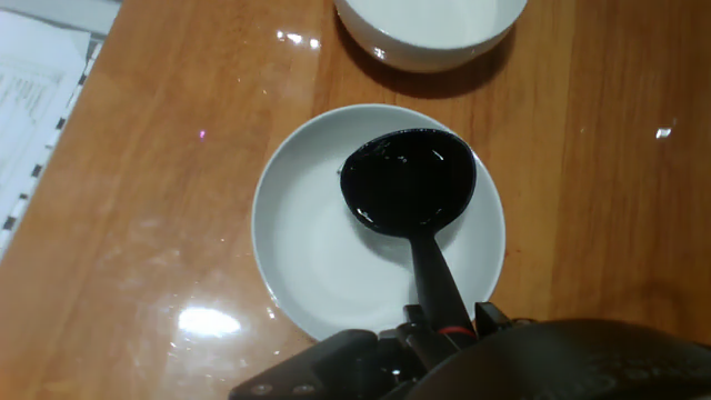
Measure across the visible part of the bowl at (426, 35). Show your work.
Real size ≈ 12.9 cm
Opposite edges: (352, 36), (504, 36)
Size in pixels = 504 − 352 = 152 px
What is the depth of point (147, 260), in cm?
40.1
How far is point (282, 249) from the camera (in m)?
0.388
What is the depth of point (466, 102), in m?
0.491
